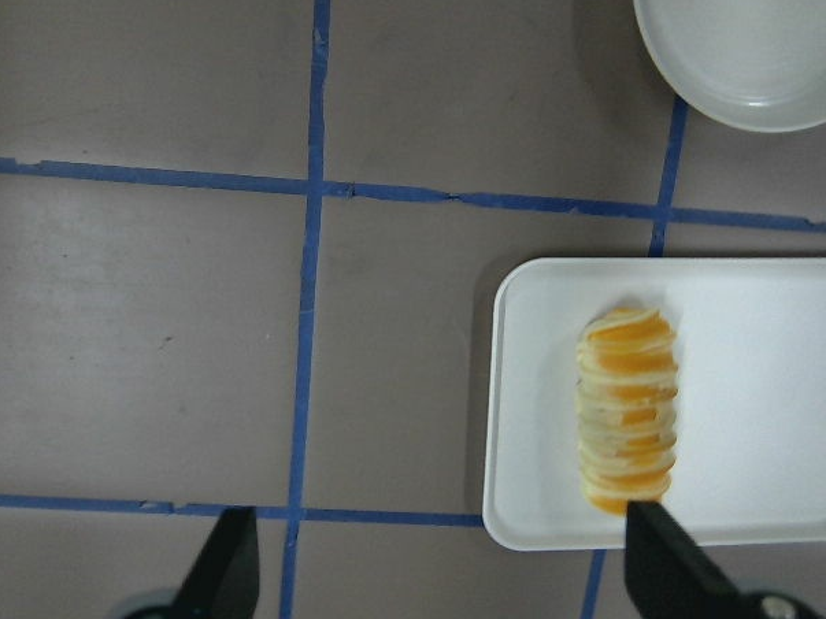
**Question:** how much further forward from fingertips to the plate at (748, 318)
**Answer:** 29.5 cm

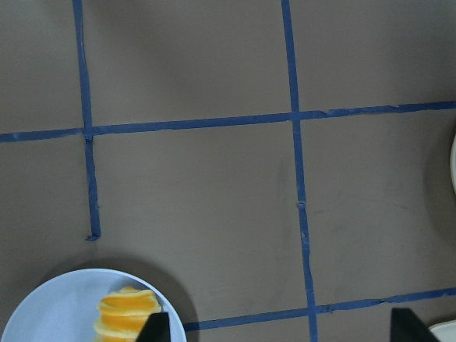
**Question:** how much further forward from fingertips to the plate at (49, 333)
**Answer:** 23.6 cm

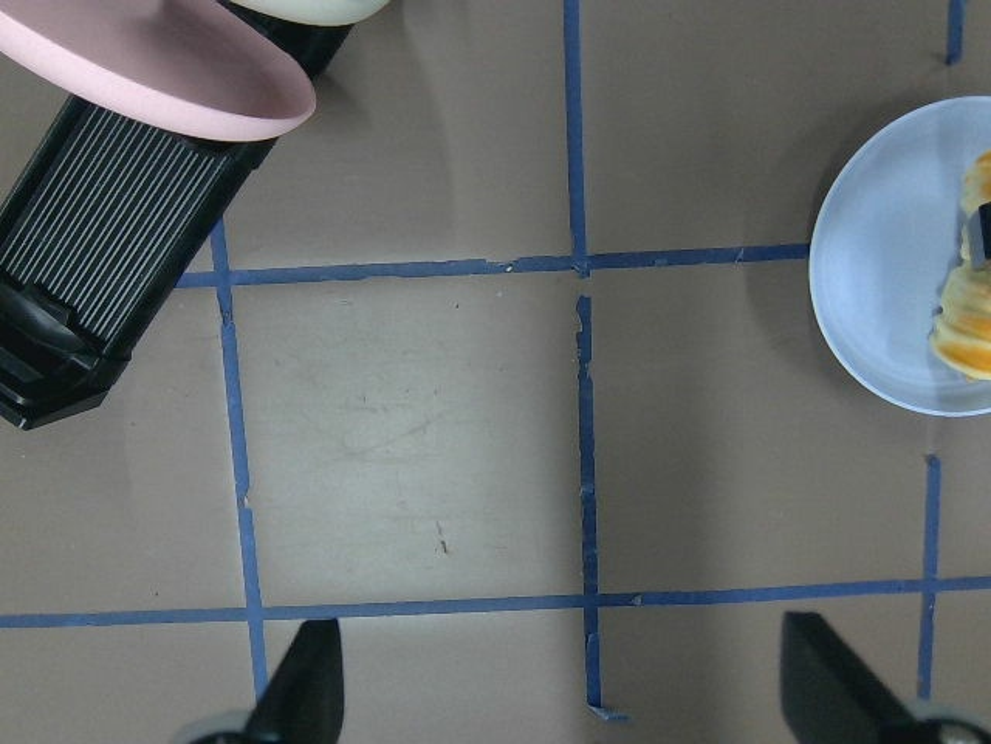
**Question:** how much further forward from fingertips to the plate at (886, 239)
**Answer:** 33.0 cm

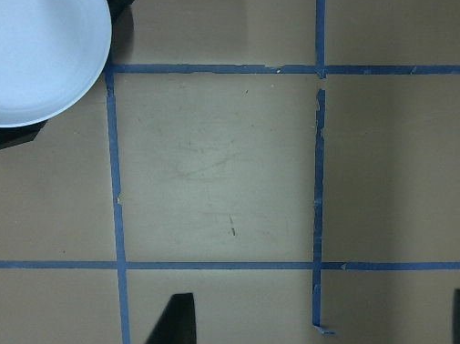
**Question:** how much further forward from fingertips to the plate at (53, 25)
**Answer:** 30.9 cm

